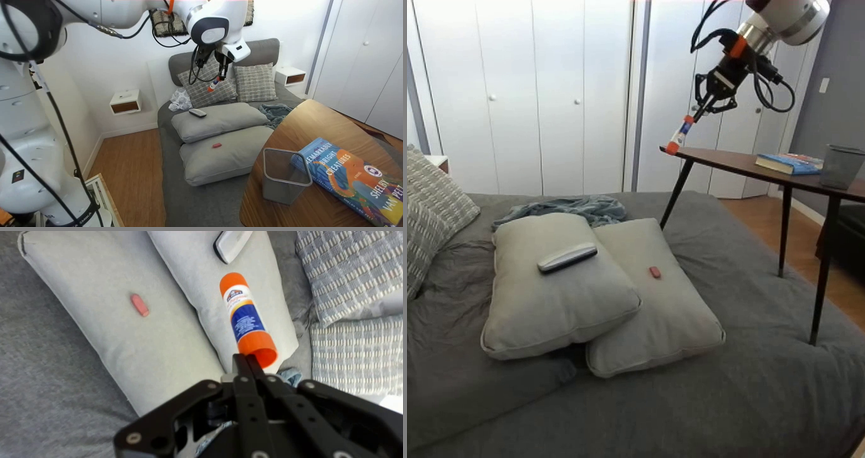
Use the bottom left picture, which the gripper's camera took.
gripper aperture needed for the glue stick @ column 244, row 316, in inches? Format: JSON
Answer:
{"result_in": 0.9}
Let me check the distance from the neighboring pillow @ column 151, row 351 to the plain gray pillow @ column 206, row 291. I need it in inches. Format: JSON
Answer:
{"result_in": 8.5}
